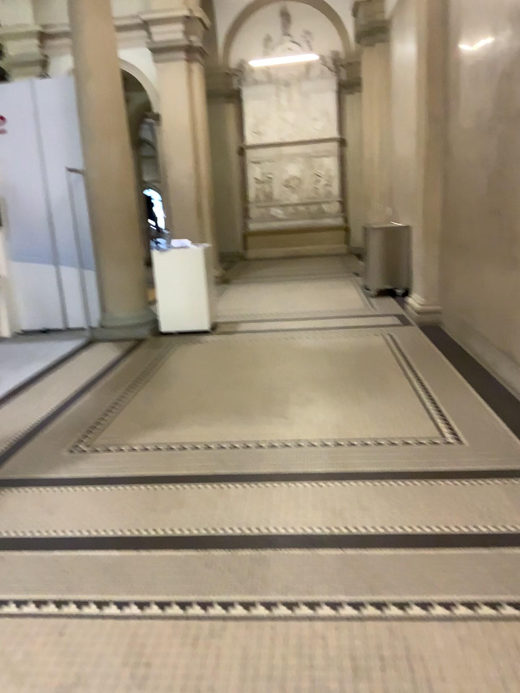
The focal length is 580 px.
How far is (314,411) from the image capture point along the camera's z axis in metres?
4.04

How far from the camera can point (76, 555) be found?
2.48m

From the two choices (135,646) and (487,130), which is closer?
(135,646)

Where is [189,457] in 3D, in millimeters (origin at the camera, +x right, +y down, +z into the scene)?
(-413, 709, 3441)

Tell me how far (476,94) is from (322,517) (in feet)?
12.6

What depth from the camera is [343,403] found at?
415 centimetres

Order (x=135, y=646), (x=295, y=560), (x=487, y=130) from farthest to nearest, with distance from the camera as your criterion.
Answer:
(x=487, y=130) → (x=295, y=560) → (x=135, y=646)

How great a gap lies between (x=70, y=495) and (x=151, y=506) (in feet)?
1.56

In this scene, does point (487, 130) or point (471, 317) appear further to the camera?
point (471, 317)

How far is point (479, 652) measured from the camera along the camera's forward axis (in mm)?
1847

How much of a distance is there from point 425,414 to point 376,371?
3.14ft

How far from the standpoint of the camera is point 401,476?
9.99ft

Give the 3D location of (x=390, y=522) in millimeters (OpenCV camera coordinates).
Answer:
(594, 832, 2609)

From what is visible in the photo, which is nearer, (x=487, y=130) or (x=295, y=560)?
(x=295, y=560)

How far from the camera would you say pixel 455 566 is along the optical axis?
2.24 meters

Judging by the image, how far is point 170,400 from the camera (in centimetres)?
443

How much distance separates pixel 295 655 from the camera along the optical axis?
1846 millimetres

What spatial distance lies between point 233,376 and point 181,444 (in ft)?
4.19

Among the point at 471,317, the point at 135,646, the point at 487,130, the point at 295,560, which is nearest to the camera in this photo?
the point at 135,646

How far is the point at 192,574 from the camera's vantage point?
2.35 m

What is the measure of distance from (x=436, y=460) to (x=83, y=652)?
6.68 ft

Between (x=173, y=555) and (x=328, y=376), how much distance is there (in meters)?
2.51

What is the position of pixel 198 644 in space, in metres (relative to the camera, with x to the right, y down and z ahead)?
(-0.20, 1.02, 1.92)
